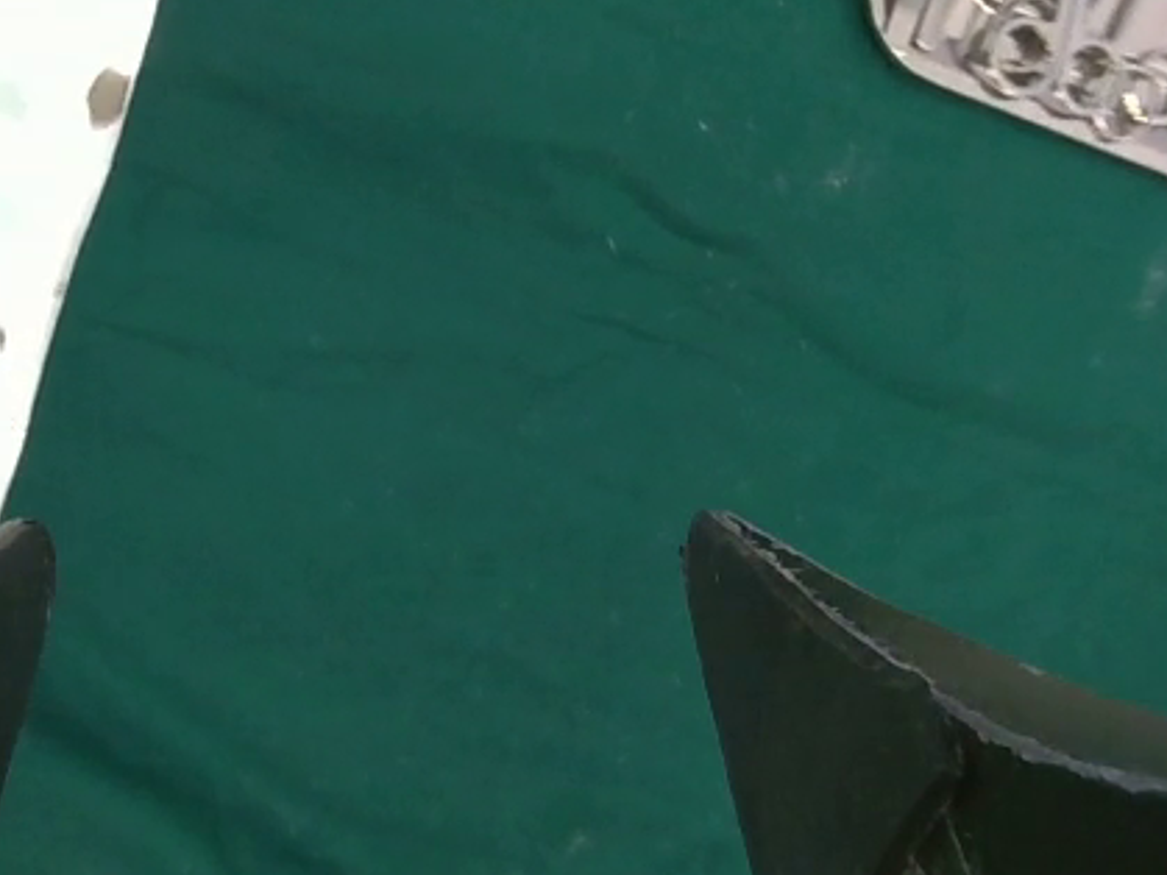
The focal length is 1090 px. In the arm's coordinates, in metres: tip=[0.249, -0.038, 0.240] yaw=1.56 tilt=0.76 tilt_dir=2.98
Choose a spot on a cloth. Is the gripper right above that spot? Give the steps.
Cloth: at (538, 229)
Where the gripper would land: (298, 362)
Error right in the image ≈ 0.083 m
Error up in the image ≈ 0.046 m
Image right, in the arm's axes = (cos(yaw), sin(yaw)) = (cos(1.56), sin(1.56)) = (0.011, 1.000)
Image up, in the arm's axes = (-sin(yaw), cos(yaw)) = (-1.000, 0.011)
Move = error right · image right + error up · image up = 0.083 · (0.011, 1.000) + 0.046 · (-1.000, 0.011) = (-0.045, 0.084) m
Target = tip + move = (0.249, -0.038) + (-0.045, 0.084) = (0.204, 0.046) m
Length of the move = √((-0.045)² + 0.084²) = 0.095 m
Lined up (within 0.02 m)? 0.095 ≥ 0.02, so no
